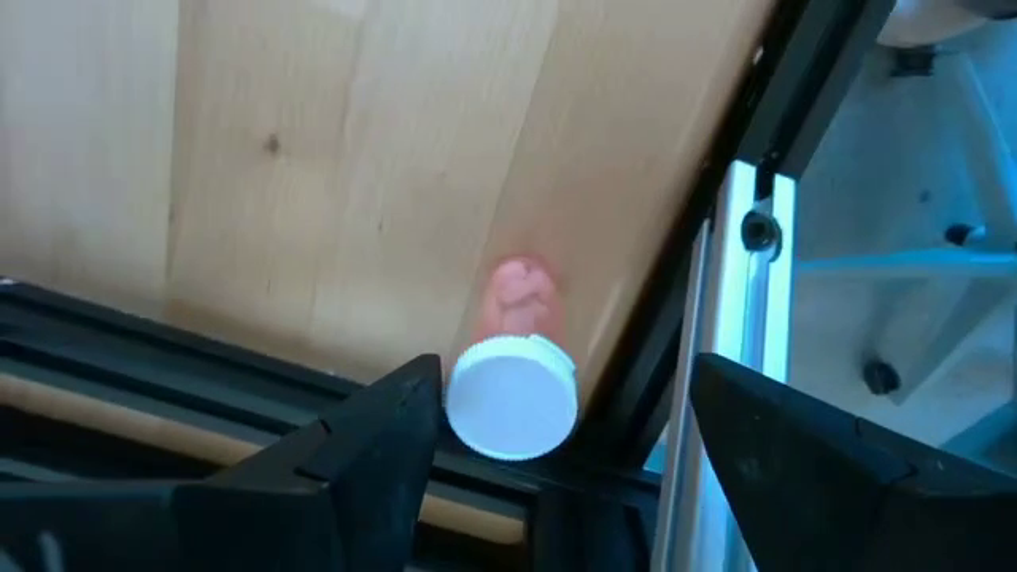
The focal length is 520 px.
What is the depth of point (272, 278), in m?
0.17
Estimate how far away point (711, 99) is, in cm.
13.7
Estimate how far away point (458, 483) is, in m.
0.17
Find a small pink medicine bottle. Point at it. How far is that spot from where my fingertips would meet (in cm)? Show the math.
Where the fingertips would meet: at (560, 381), depth ≈ 11.0 cm
Small pink medicine bottle: at (510, 391), depth ≈ 10.1 cm
Forward = object depth − fingertip depth = 10.1 − 11.0 = -0.9 cm
Right of the fingertips ≈ -1.1 cm
Down from the fingertips ≈ 0.1 cm
Total distance = √(forward² + right² + down²) = √((-0.9)² + (-1.1)² + 0.1²) = 1.4 cm
